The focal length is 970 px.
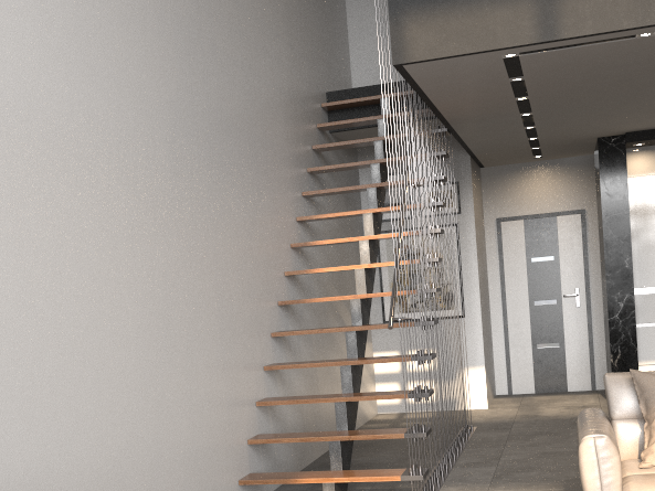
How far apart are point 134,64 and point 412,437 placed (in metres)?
2.76

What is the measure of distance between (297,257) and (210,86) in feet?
6.64

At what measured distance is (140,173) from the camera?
5063mm

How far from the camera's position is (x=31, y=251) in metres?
3.92

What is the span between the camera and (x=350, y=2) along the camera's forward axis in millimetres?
10661

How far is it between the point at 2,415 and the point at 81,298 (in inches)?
32.6

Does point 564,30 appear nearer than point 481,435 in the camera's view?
Yes

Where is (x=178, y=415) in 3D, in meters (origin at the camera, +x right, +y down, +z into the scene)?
(-0.81, 0.93, 5.18)

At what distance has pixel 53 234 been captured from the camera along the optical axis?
411 cm

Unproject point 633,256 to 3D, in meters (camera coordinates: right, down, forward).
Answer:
(3.08, 0.13, 10.02)

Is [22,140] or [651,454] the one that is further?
[651,454]

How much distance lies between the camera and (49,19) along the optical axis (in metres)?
4.30

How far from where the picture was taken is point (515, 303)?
1131 centimetres

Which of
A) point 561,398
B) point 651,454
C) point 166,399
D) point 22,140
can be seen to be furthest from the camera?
point 561,398

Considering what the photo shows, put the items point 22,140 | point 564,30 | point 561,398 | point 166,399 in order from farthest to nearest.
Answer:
1. point 561,398
2. point 564,30
3. point 166,399
4. point 22,140

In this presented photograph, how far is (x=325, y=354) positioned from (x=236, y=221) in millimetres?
2337

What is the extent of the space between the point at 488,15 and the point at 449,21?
22cm

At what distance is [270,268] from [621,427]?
297 cm

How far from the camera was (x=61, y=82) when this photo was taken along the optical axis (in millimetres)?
4341

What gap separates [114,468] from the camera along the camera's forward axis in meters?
4.39

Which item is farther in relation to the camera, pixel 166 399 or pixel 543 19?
pixel 543 19

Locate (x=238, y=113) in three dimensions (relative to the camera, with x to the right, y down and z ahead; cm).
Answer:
(-62, -89, 674)

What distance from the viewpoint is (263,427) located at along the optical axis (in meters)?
6.59
